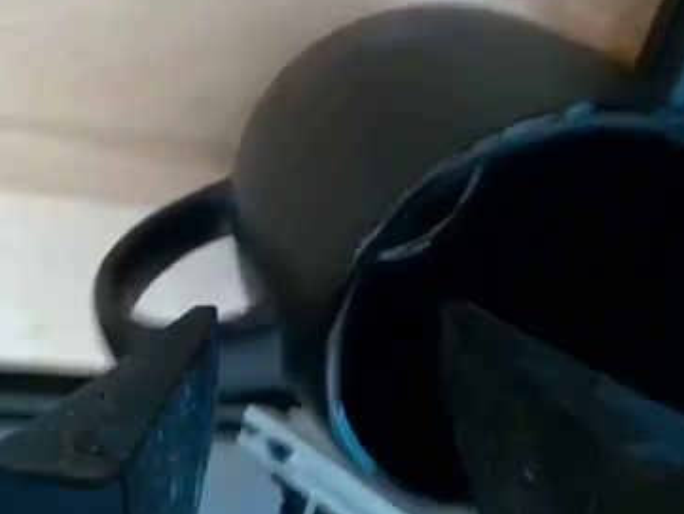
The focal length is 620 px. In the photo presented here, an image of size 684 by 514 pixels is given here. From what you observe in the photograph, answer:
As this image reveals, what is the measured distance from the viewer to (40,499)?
39 millimetres

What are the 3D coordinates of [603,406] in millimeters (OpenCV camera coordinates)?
(28, 16, 72)

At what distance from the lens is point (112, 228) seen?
19.6cm

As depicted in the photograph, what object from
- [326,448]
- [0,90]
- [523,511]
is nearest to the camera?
[523,511]

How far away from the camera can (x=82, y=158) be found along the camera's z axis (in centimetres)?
18.3

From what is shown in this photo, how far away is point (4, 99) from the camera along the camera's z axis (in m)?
0.168

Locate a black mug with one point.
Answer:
(461, 131)

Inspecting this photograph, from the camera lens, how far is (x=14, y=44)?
16.2 centimetres

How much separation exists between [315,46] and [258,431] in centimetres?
15.1

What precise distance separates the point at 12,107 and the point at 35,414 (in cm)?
11.4

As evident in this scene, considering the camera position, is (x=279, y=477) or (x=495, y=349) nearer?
(x=495, y=349)

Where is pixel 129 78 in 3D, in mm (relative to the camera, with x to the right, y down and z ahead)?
(-63, -53, 176)

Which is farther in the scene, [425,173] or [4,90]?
[4,90]

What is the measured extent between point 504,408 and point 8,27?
0.527 ft

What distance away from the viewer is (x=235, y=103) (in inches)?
7.40

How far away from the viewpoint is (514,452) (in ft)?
0.273

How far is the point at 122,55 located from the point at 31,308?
0.092 m

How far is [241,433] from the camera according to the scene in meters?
0.249
